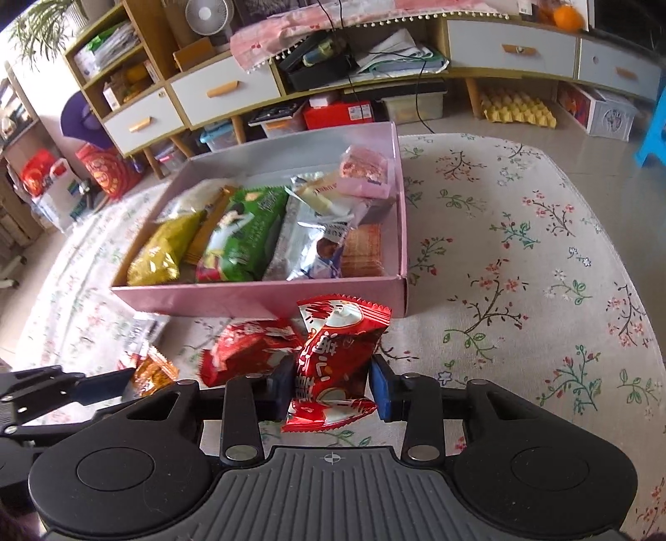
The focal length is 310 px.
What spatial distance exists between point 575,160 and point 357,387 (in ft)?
3.42

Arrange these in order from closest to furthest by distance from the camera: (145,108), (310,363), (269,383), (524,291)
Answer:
(269,383), (310,363), (524,291), (145,108)

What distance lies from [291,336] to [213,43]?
112.7cm

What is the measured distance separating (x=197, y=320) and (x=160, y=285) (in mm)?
44

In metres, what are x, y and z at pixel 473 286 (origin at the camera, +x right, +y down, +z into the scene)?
(0.098, 0.000, 0.204)

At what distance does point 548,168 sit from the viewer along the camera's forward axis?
0.837ft

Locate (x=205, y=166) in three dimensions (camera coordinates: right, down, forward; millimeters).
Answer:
(-156, -147, 336)

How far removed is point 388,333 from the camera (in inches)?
7.93

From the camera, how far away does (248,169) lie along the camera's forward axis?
13.40 inches

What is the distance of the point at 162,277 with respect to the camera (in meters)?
0.23

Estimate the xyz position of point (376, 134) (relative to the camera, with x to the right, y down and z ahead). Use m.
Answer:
(0.044, -0.156, 0.289)

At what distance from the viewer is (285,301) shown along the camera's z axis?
0.669 feet

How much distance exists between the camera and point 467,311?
196mm

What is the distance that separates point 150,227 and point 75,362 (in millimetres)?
178

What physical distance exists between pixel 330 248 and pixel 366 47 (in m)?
0.96

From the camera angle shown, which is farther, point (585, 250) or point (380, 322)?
point (585, 250)

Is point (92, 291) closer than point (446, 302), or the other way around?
point (446, 302)

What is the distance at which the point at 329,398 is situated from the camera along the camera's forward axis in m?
0.12

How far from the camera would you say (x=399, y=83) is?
80.0 cm

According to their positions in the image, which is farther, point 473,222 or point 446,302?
point 473,222

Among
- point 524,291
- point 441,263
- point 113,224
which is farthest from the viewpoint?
point 113,224

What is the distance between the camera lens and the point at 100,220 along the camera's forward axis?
1.379 feet

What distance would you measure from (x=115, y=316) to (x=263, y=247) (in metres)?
0.20
